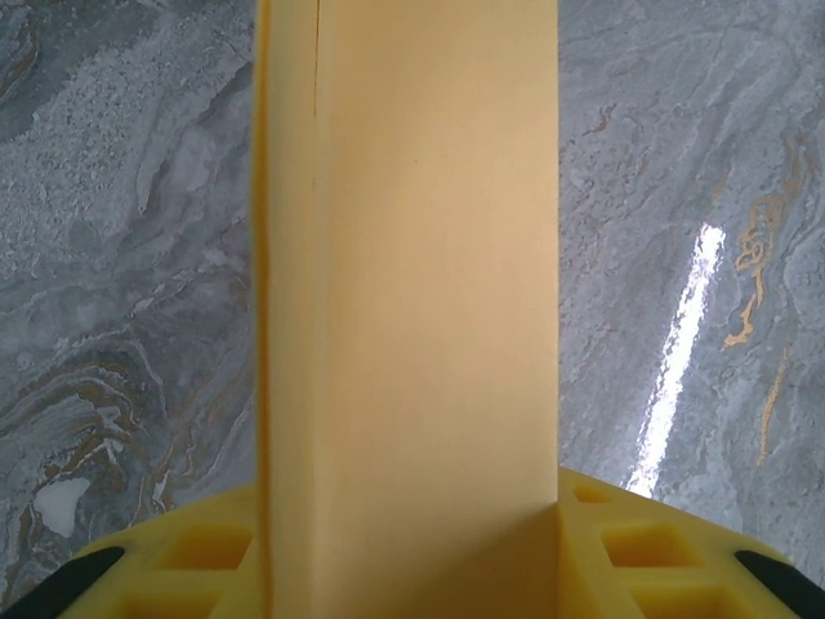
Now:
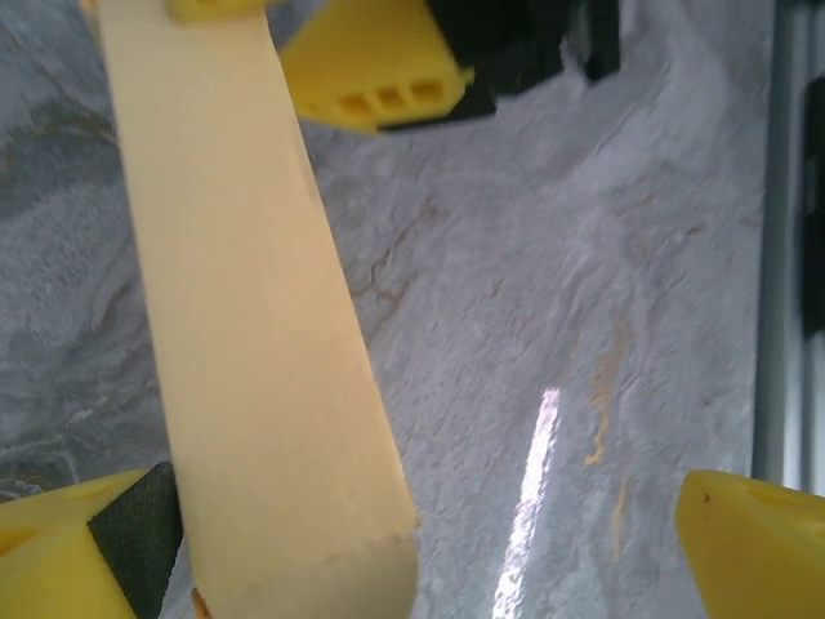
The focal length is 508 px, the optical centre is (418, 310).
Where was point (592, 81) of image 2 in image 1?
moved
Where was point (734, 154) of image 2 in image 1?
out of view
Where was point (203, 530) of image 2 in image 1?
moved
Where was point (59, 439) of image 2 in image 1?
[128, 328]
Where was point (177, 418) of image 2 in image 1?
moved
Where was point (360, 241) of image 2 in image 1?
hidden
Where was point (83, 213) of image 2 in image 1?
[111, 85]
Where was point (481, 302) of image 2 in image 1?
[583, 139]
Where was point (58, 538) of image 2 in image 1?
on the gripper
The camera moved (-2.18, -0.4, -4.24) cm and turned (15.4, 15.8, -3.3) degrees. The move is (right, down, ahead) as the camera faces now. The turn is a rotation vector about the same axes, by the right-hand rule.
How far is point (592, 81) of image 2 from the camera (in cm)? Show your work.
In image 1: it moved, so can't triangulate
Depth ≈ 15.4 cm
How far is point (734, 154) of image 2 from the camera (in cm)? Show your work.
In image 1: out of view, so can't triangulate
Depth ≈ 31.7 cm
